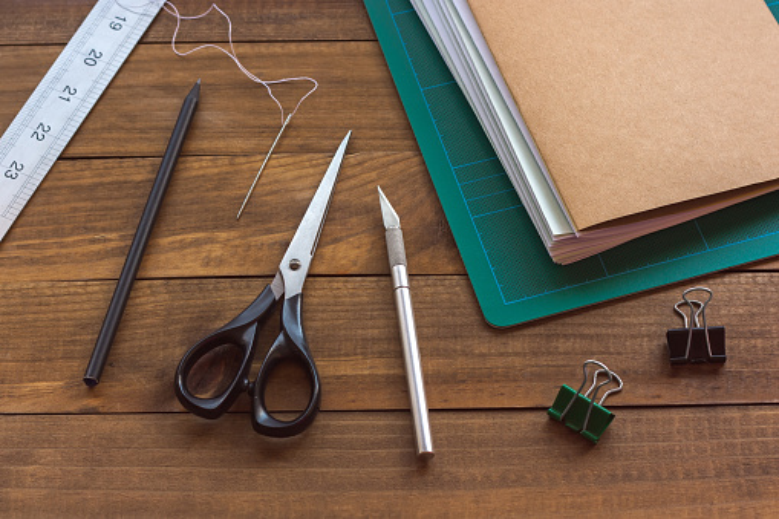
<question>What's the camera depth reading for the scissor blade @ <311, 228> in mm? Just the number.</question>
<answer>577</answer>
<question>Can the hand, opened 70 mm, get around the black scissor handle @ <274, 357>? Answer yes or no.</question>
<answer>Yes</answer>
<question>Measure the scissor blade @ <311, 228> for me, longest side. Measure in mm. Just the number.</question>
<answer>96</answer>
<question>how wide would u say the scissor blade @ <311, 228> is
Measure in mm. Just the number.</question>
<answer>12</answer>
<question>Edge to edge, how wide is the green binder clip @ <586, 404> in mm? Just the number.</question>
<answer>30</answer>
